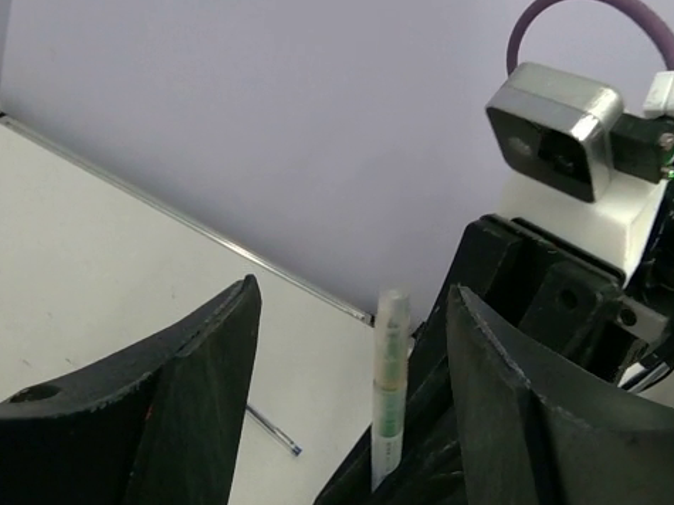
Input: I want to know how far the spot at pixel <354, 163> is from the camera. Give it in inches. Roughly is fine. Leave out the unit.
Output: 30
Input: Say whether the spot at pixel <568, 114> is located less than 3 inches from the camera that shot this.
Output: no
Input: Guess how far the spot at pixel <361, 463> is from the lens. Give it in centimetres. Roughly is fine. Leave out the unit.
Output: 19
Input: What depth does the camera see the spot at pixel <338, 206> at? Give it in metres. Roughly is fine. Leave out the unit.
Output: 0.79
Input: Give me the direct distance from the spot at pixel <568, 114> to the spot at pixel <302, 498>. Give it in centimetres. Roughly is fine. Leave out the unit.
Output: 51
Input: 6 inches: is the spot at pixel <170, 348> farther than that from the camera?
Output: no
